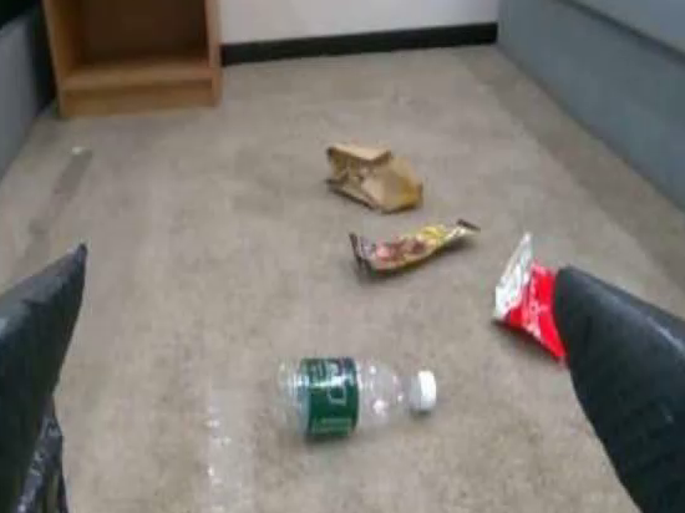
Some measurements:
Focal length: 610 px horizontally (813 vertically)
Prompt: depth of the surface at [594, 257]
Report lengths in millimeters.
Response: 963 mm.

Prompt: depth of the surface at [431, 141]
Report lengths in millimeters.
Response: 1335 mm.

Prompt: depth of the surface at [671, 207]
Report lengths in millimeters.
Response: 1090 mm.

